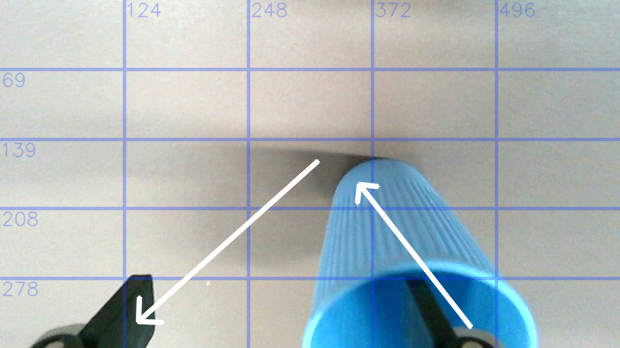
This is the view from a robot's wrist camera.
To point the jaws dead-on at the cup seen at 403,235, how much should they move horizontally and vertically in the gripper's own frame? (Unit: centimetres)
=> 4.5 centimeters to the right / 2.9 centimeters up
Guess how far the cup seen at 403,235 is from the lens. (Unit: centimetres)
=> 15.2 centimeters
